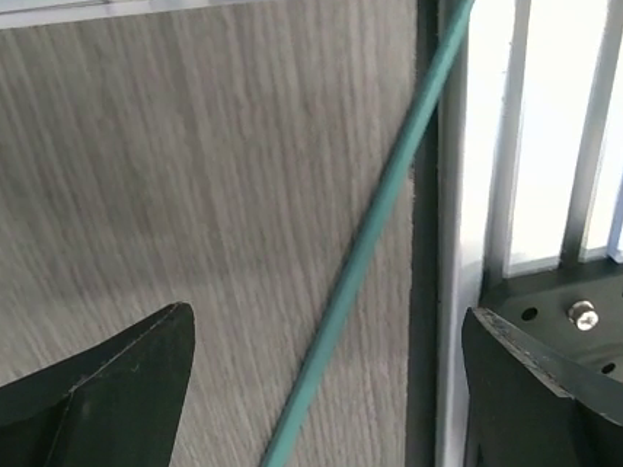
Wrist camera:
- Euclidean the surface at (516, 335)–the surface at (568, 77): 8.6 centimetres
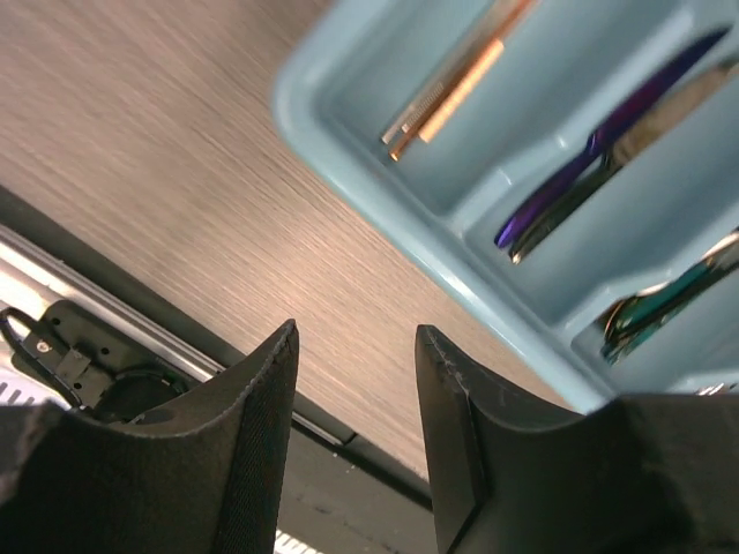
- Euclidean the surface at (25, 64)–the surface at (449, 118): 27.6 centimetres
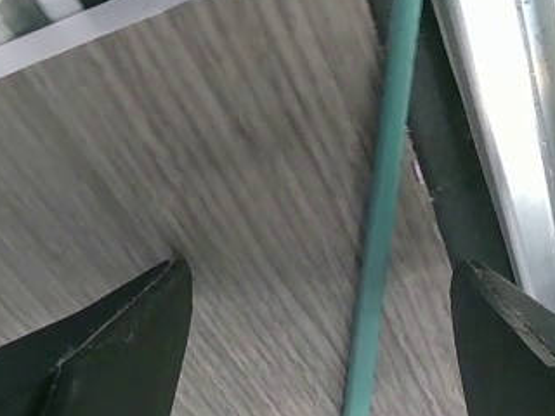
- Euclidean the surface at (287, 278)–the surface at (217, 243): 1.9 centimetres
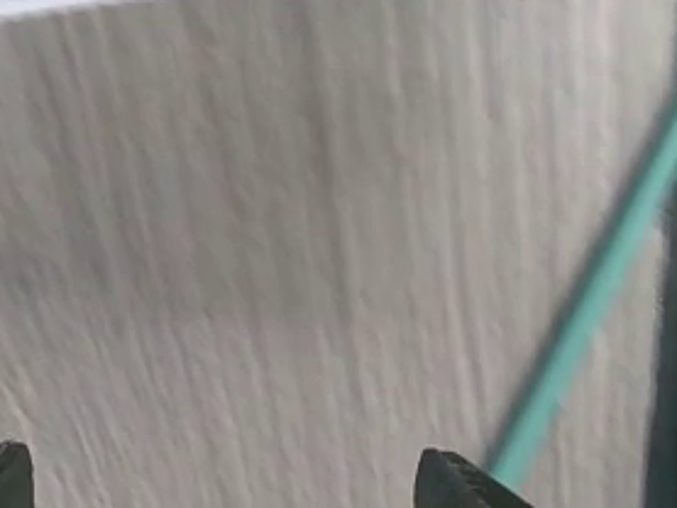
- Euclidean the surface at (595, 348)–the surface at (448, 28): 7.1 centimetres
